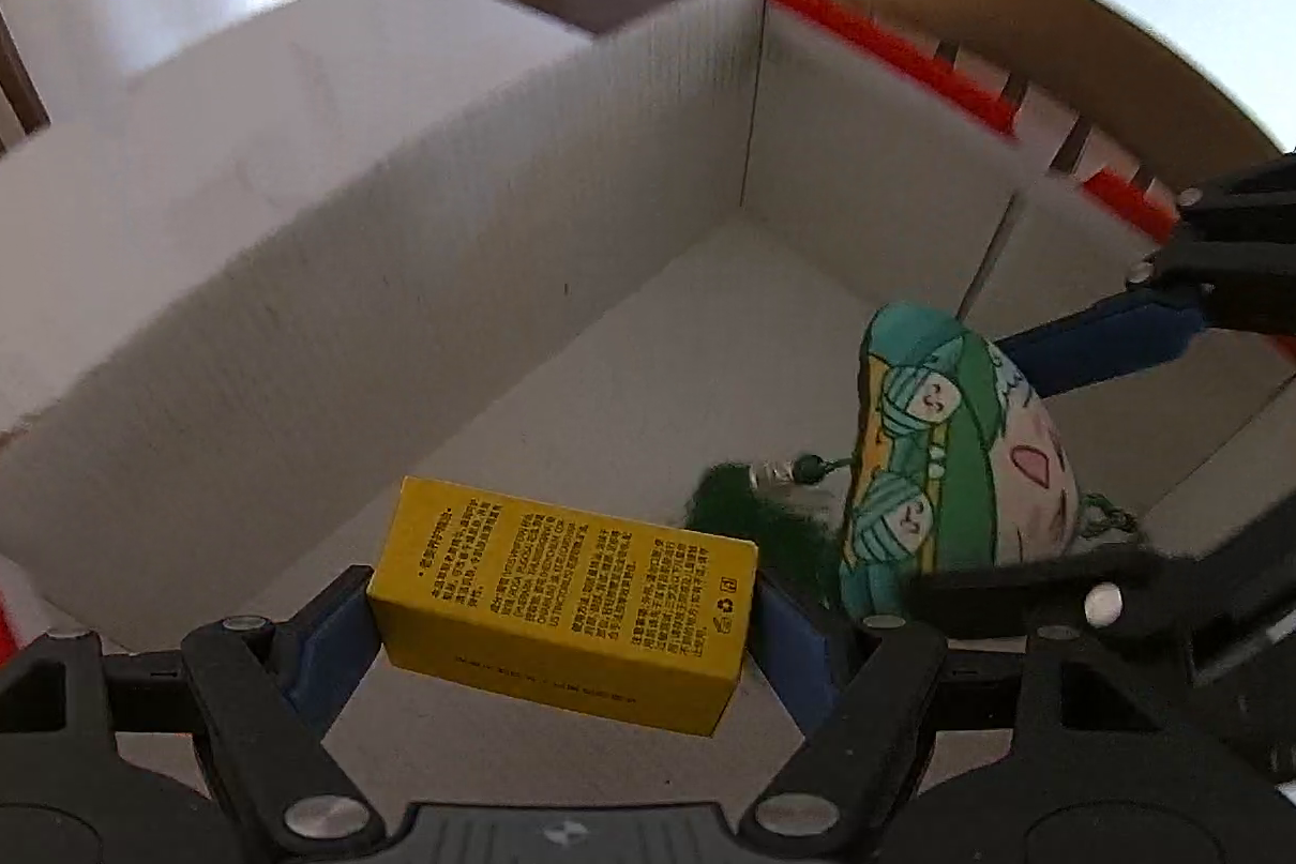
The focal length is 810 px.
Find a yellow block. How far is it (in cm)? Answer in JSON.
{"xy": [532, 601], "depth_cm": 13.0}
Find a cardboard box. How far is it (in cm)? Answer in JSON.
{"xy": [622, 276], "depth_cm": 27.7}
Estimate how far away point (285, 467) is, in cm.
20.8
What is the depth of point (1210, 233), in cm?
13.9
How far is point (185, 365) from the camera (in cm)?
16.5
